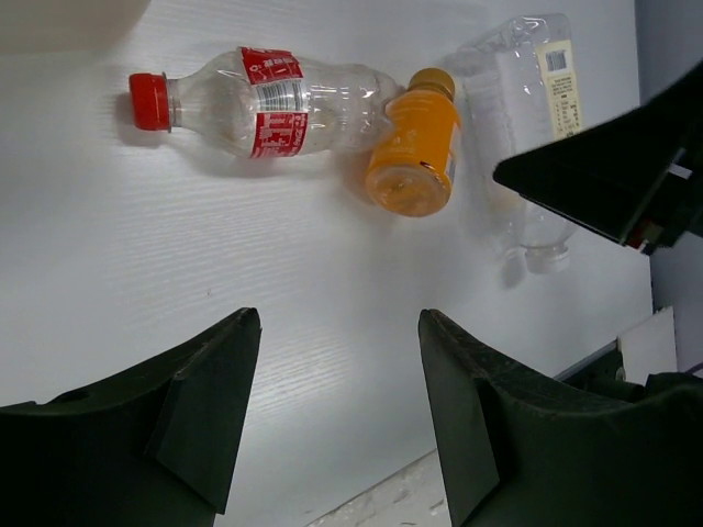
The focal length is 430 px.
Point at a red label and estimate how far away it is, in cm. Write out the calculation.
Position in the image: (281, 131)
Endpoints: (256, 135), (304, 135)
Size in pixels = 304 - 256 = 48 px
Physical size: about 2.8 cm
Distance = focal length * physical size / size in pixels = 430 * 2.8 / 48 = 25.1 cm
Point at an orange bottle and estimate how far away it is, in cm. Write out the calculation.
Position in the image: (409, 180)
Endpoints: (399, 213), (443, 71)
Size in pixels = sqrt((443 - 399)^2 + (213 - 71)^2) = 149 px
Physical size: about 11.3 cm
Distance = focal length * physical size / size in pixels = 430 * 11.3 / 149 = 32.6 cm
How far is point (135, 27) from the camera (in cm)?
24.8
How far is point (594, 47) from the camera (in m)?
0.555
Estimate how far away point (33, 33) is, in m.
0.221
